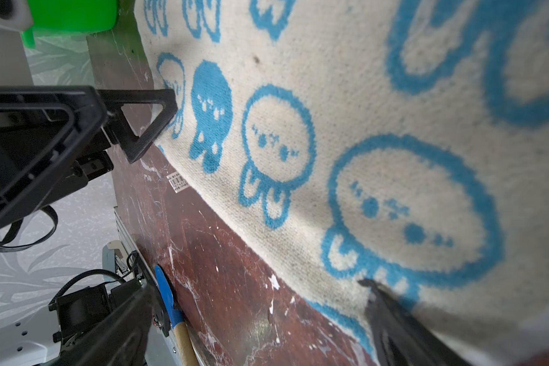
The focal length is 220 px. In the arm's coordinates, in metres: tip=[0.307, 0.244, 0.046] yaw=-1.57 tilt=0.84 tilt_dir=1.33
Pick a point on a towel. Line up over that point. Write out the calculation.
Towel: pixel (370, 133)
Where the gripper would land: (300, 262)
Gap right in the image ≈ 0.025 m
Gap up in the image ≈ 0.066 m
Image right, in the arm's axes = (cos(yaw), sin(yaw)) = (cos(-1.57), sin(-1.57)) = (0.001, -1.000)
Image up, in the arm's axes = (-sin(yaw), cos(yaw)) = (1.000, 0.001)
Move = gap right · image right + gap up · image up = 0.025 · (0.001, -1.000) + 0.066 · (1.000, 0.001) = (0.066, -0.025) m
Goal = tip + move = (0.307, 0.244) + (0.066, -0.025) = (0.373, 0.219) m
Distance to move = √(0.066² + (-0.025)²) = 0.071 m
Already lined up (within 0.02 m)? 0.071 ≥ 0.02, so no
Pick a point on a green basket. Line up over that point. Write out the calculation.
Green basket: pixel (74, 7)
Where the gripper would land: (300, 262)
Gap right in the image ≈ -0.296 m
Gap up in the image ≈ 0.176 m
Image right, in the arm's axes = (cos(yaw), sin(yaw)) = (cos(-1.57), sin(-1.57)) = (0.001, -1.000)
Image up, in the arm's axes = (-sin(yaw), cos(yaw)) = (1.000, 0.001)
Move = gap right · image right + gap up · image up = -0.296 · (0.001, -1.000) + 0.176 · (1.000, 0.001) = (0.176, 0.296) m
Goal = tip + move = (0.307, 0.244) + (0.176, 0.296) = (0.483, 0.540) m
Distance to move = √(0.176² + 0.296²) = 0.344 m
Already lined up (within 0.02 m)? 0.344 ≥ 0.02, so no
